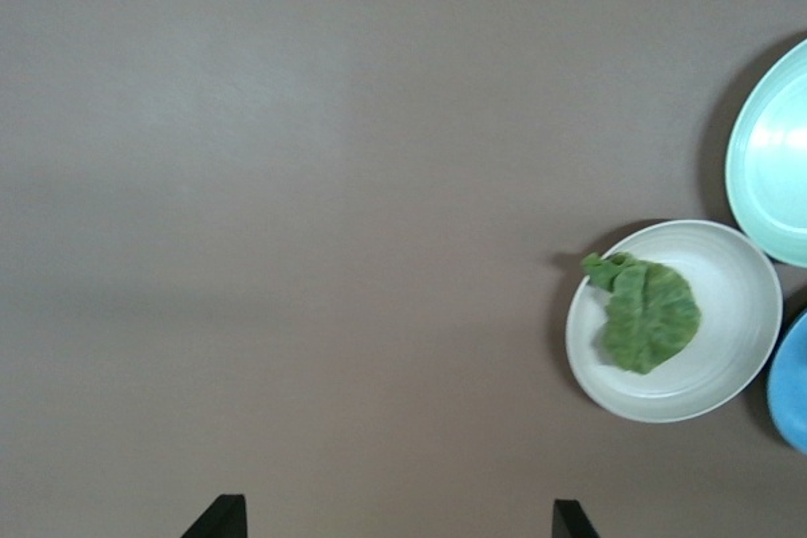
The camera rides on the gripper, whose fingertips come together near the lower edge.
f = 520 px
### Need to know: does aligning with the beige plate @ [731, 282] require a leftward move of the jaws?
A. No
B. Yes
A

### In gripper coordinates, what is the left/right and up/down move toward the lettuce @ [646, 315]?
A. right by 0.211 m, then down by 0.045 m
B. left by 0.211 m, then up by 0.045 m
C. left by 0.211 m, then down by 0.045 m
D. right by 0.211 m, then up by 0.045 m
D

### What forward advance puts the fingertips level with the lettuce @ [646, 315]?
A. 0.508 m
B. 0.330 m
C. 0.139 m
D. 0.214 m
B

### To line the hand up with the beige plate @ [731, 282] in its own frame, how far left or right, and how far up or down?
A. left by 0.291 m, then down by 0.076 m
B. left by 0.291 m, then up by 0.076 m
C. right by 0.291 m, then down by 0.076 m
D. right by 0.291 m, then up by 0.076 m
D

